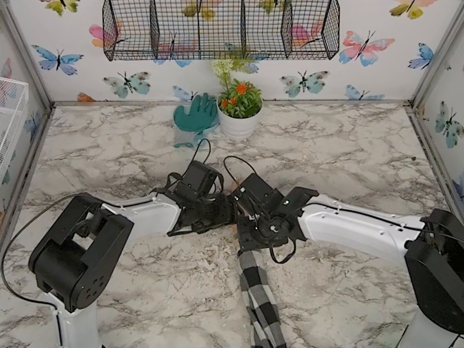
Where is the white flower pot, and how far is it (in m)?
(234, 127), 1.090 m
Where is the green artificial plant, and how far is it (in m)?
(239, 98), 1.001 m
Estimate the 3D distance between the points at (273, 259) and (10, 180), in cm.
76.6
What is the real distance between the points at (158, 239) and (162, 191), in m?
0.253
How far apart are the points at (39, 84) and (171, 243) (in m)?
0.652
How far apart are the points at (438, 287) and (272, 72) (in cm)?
83.7
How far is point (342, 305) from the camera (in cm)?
84.9
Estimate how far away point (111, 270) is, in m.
0.525
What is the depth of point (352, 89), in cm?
124.3
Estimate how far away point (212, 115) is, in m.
1.175
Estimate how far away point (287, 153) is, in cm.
111.5
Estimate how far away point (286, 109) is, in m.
1.224
